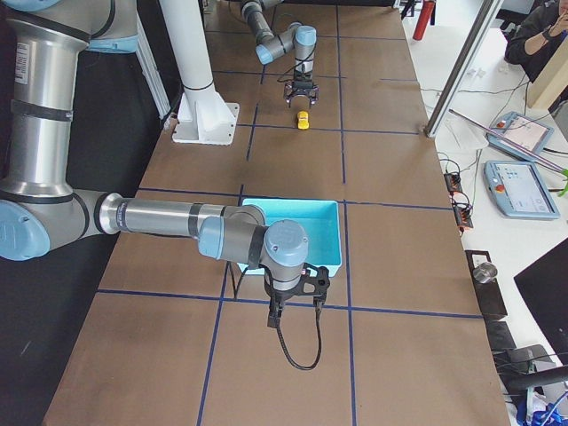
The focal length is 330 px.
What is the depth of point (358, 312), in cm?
100.1
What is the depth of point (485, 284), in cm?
108.6
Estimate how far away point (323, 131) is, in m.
1.462
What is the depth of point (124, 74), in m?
1.274
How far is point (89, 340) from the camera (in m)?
0.955
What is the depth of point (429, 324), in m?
0.979
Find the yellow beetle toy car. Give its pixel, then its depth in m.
(303, 115), 1.474 m
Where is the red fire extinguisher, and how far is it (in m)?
(419, 33), 2.090 m
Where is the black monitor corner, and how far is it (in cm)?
(544, 283), 89.9 cm
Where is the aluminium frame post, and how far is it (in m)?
(488, 13), 1.017 m
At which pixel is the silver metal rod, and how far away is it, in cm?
(510, 141), 150.0 cm
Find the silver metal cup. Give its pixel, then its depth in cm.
(483, 272), 108.3 cm
